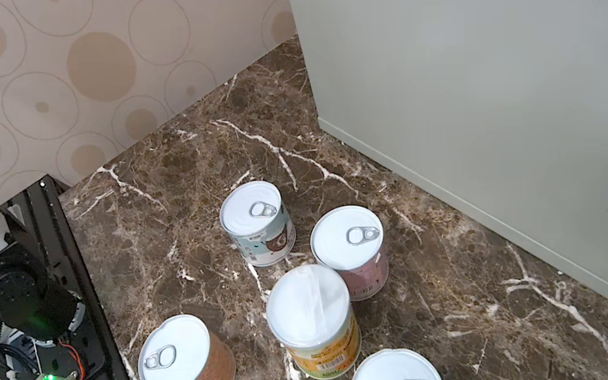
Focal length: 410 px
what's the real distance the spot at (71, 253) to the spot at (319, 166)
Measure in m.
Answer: 0.380 m
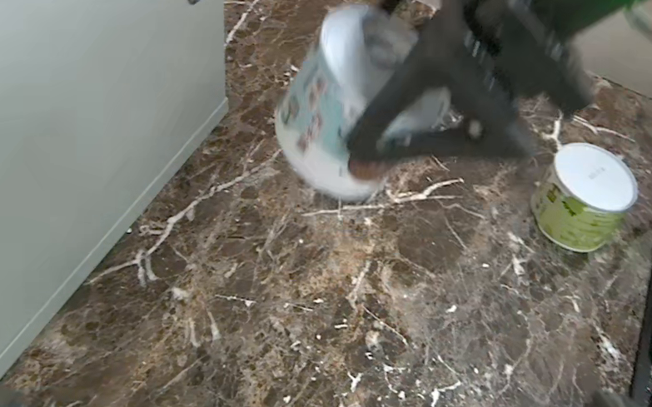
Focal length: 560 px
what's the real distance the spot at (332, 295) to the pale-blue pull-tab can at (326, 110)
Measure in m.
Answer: 0.257 m
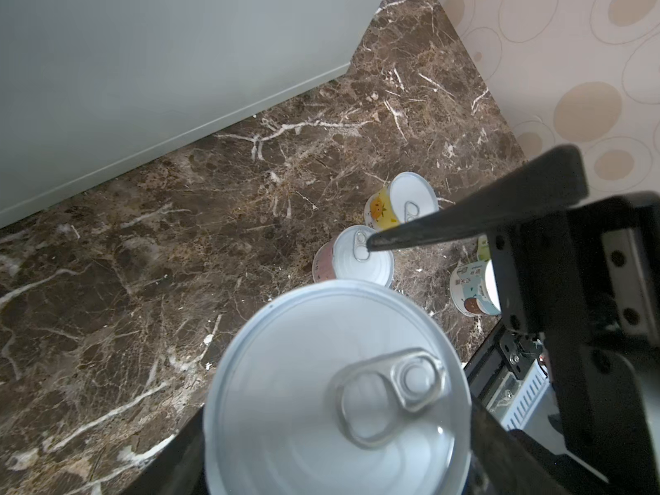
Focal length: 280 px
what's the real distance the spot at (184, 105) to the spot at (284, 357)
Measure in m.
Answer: 0.259 m
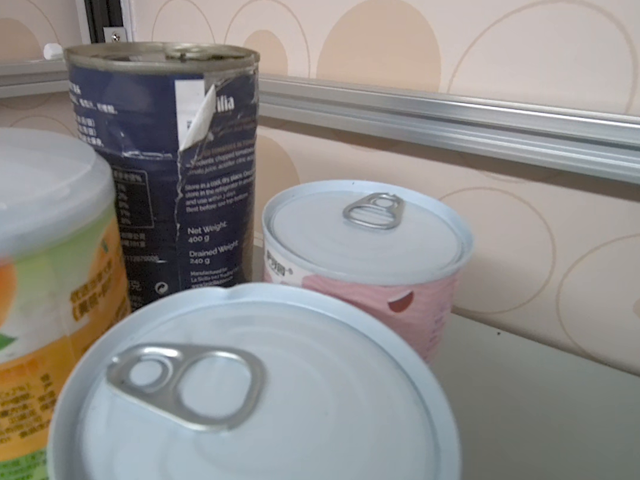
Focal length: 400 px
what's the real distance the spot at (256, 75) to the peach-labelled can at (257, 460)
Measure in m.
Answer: 0.128 m
